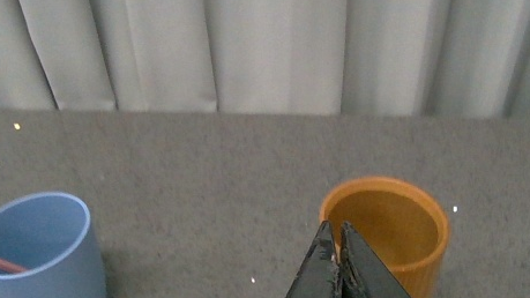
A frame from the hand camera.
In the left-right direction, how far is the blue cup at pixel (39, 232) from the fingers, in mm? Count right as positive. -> -189
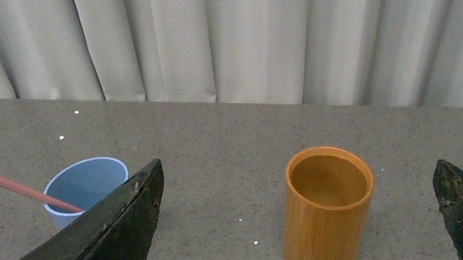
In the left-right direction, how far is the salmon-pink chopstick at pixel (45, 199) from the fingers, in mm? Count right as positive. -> -205
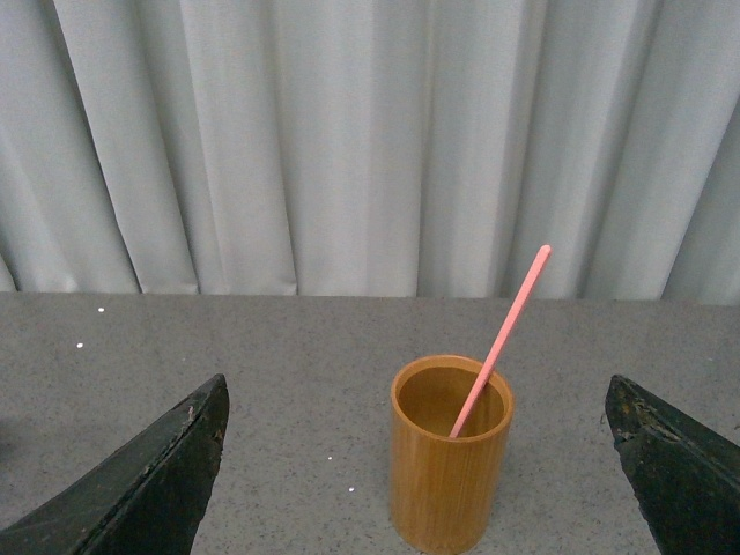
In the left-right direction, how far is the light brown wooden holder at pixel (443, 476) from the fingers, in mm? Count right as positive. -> 39
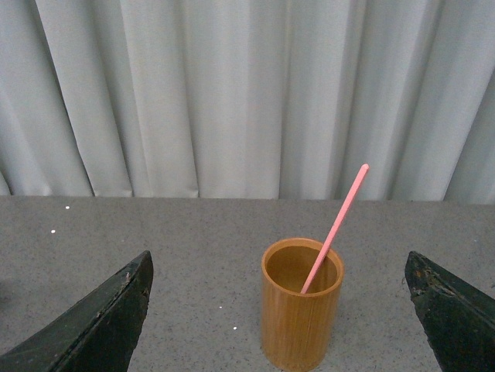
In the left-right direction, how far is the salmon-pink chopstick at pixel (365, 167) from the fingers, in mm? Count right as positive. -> 110
